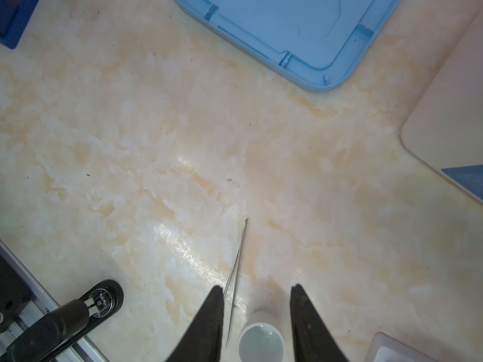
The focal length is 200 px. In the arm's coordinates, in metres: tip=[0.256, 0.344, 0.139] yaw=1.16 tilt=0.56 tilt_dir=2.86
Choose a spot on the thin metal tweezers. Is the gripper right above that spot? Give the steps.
Thin metal tweezers: pixel (236, 266)
Spot straight below the gripper: (263, 240)
Error right in the picture ≈ -0.030 m
Error up in the picture ≈ -0.026 m
Picture right, in the arm's axes = (cos(yaw), sin(yaw)) = (cos(1.16), sin(1.16)) = (0.399, 0.917)
Picture up, in the arm's axes = (-sin(yaw), cos(yaw)) = (-0.917, 0.399)
Move = error right × picture right + error up × picture up = -0.030 × (0.399, 0.917) + (-0.026) × (-0.917, 0.399) = (0.012, -0.038) m
Goal = tip + move = (0.256, 0.344) + (0.012, -0.038) = (0.268, 0.306) m
Distance to move = √(0.012² + (-0.038)²) = 0.040 m
Lined up (within 0.02 m)? 0.040 ≥ 0.02, so no
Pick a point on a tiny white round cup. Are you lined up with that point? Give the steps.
Tiny white round cup: pixel (260, 341)
Spot straight below the gripper: (263, 240)
Error right in the picture ≈ -0.003 m
Error up in the picture ≈ -0.096 m
Picture right, in the arm's axes = (cos(yaw), sin(yaw)) = (cos(1.16), sin(1.16)) = (0.399, 0.917)
Picture up, in the arm's axes = (-sin(yaw), cos(yaw)) = (-0.917, 0.399)
Move = error right × picture right + error up × picture up = -0.003 × (0.399, 0.917) + (-0.096) × (-0.917, 0.399) = (0.087, -0.041) m
Goal = tip + move = (0.256, 0.344) + (0.087, -0.041) = (0.343, 0.303) m
Distance to move = √(0.087² + (-0.041)²) = 0.096 m
Lined up (within 0.02 m)? 0.096 ≥ 0.02, so no
